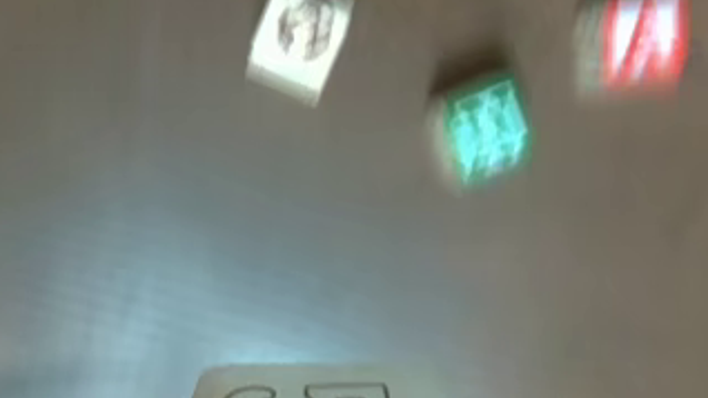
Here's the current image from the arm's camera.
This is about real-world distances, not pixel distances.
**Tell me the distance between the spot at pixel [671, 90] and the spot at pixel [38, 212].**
0.27 meters

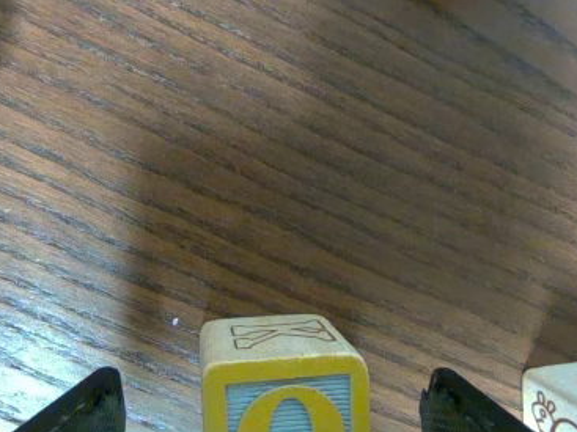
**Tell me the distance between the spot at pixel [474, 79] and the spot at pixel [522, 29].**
0.02 meters

